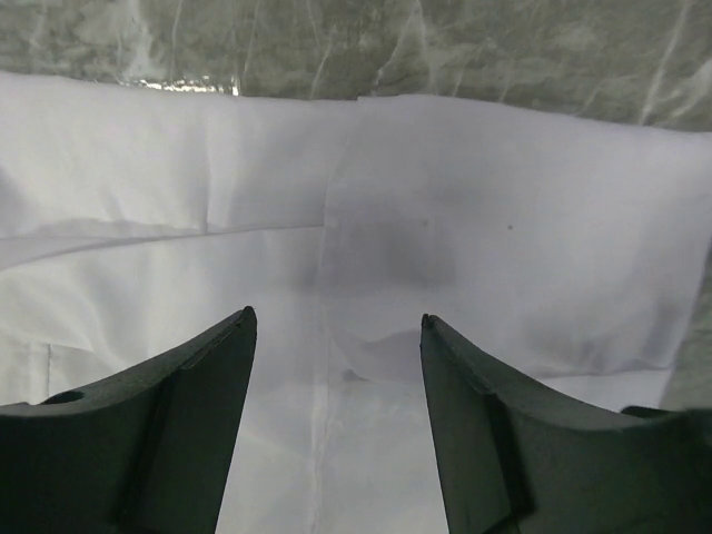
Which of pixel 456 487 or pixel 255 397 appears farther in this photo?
pixel 255 397

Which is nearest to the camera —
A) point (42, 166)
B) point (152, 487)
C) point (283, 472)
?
point (152, 487)

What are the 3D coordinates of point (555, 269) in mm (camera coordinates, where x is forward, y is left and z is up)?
(222, -103, 0)

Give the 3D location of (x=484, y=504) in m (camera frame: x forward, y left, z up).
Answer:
(0.079, -0.024, -0.043)

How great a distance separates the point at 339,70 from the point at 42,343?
0.569 feet

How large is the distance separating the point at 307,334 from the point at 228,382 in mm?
98

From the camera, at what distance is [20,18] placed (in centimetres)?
15.8

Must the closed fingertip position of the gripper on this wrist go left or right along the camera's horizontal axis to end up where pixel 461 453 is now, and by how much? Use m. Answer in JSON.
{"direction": "right", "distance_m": 0.030}

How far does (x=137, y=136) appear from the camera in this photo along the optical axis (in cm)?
17.7

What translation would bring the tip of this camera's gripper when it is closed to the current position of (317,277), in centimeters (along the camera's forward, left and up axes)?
(6.2, 1.2, 1.4)

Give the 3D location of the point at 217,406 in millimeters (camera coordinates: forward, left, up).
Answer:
(111, 35, -35)

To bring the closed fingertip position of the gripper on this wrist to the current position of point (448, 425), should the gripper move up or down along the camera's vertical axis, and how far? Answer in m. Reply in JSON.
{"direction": "down", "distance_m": 0.021}

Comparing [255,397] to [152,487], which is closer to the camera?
[152,487]

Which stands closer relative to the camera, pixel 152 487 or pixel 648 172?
pixel 152 487

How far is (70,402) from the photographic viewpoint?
0.235ft

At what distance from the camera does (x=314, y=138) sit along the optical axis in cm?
19.1

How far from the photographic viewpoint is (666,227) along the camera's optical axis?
8.91 inches

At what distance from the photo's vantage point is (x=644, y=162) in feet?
0.677

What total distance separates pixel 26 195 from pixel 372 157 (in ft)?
0.478

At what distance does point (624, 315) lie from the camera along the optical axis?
241 mm

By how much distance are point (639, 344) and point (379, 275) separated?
0.164 m

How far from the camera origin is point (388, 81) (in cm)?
18.9

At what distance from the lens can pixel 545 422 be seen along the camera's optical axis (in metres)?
0.061

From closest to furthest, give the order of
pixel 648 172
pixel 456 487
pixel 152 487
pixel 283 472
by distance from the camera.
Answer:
pixel 152 487
pixel 456 487
pixel 648 172
pixel 283 472

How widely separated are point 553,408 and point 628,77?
0.207 meters

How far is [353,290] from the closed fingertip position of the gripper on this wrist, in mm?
67

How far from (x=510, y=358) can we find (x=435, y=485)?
105mm
